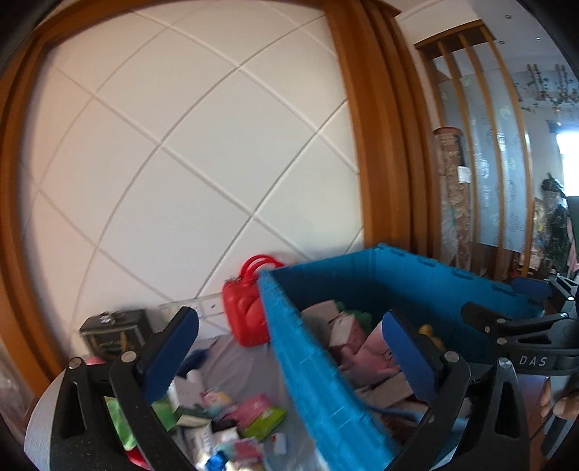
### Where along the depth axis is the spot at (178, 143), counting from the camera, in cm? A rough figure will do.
roughly 63 cm

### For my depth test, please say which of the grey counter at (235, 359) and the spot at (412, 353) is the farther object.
the grey counter at (235, 359)

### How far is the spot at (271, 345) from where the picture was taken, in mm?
roughly 709 mm

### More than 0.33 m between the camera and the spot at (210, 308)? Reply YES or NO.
YES

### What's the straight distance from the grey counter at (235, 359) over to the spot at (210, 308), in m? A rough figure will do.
roughly 0.21 m

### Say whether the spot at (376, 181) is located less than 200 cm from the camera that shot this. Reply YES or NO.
YES

